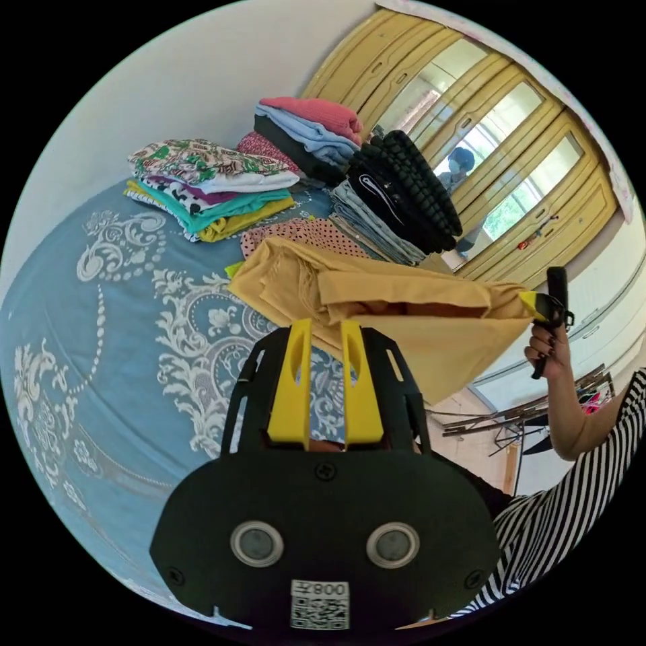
depth reading for the point at x=205, y=244 = 13.9 in
spatial distance the point at x=377, y=192 to the point at x=284, y=176 = 11.8 in
camera depth of the point at x=228, y=224 = 14.1 in
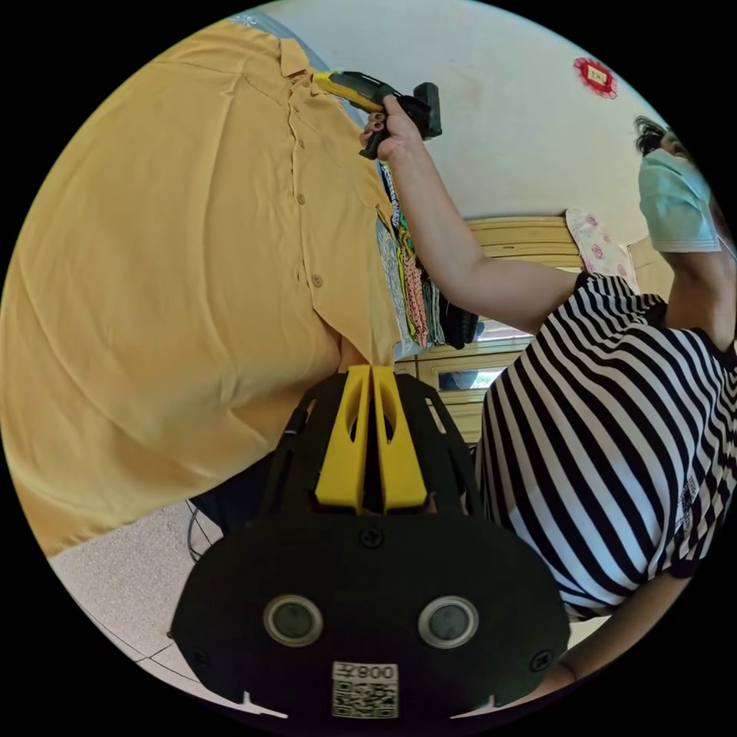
depth reading for the point at x=517, y=236 = 53.5 in
spatial distance the point at x=223, y=250 to the point at x=254, y=273 = 1.3 in
camera depth of the point at x=344, y=481 = 2.6 in
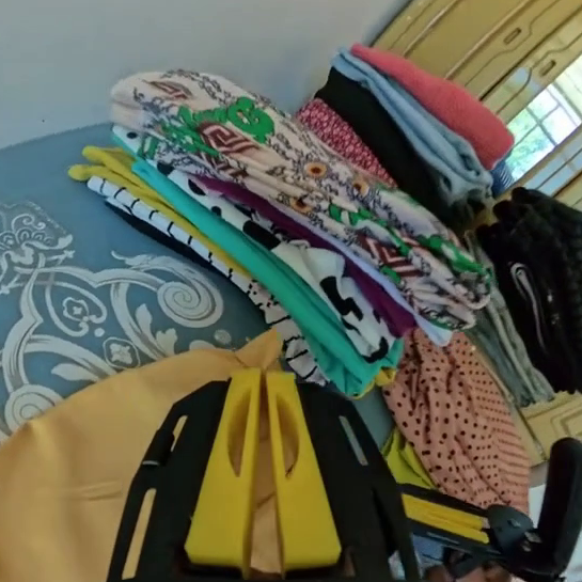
depth reading for the point at x=213, y=163 = 9.4 in
spatial distance the point at x=364, y=277 to the point at x=213, y=163 = 6.0 in
camera depth of the point at x=370, y=520 = 2.2 in
